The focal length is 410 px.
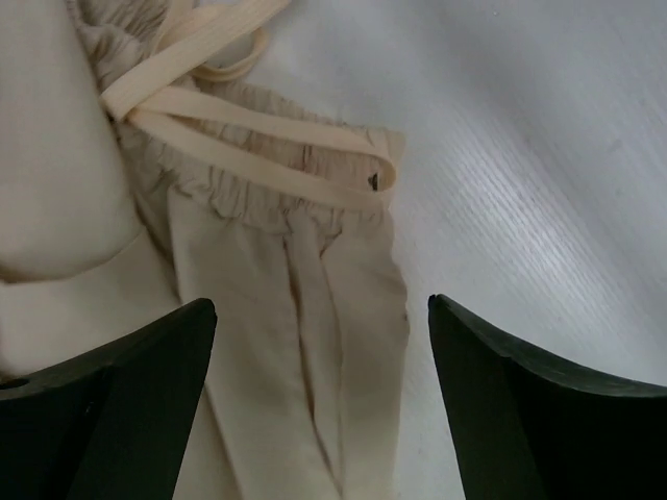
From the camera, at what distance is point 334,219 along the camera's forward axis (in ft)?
0.619

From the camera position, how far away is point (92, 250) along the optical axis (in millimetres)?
170

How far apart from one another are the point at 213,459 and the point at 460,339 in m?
0.135

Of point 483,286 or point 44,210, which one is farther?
point 483,286

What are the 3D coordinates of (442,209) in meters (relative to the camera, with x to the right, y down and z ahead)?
(0.050, -0.020, 0.192)

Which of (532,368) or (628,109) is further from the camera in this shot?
(628,109)

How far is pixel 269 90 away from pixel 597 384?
0.176 metres

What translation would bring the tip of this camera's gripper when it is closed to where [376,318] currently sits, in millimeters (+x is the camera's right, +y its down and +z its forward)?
(24, 11, 43)

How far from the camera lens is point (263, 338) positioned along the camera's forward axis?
18.2cm

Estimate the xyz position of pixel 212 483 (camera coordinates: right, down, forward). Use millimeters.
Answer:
(-56, 105, 186)

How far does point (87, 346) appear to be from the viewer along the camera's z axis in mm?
169

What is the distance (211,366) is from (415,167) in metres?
0.127

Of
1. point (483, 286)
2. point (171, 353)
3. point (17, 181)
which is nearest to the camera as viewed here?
point (171, 353)

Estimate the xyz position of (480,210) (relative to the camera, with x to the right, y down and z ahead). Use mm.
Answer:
(67, -19, 190)

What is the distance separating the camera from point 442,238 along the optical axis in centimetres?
19.4

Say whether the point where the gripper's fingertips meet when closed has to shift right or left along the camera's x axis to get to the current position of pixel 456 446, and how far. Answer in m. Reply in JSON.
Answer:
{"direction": "right", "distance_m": 0.040}

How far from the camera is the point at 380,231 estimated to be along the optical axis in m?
0.192

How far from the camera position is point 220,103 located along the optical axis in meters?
0.176

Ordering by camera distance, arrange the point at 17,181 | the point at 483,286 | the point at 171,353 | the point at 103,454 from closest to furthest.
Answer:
the point at 103,454 → the point at 171,353 → the point at 17,181 → the point at 483,286

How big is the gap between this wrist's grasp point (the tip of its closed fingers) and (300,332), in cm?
4.3

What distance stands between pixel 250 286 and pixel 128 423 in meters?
0.097

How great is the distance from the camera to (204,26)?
175 millimetres

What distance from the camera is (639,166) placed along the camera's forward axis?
0.588 ft

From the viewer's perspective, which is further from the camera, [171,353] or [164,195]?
[164,195]

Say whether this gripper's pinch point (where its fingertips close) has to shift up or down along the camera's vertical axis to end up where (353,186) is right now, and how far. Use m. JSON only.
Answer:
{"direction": "up", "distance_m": 0.049}

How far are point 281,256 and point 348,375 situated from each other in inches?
2.46

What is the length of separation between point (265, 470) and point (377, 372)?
0.218ft
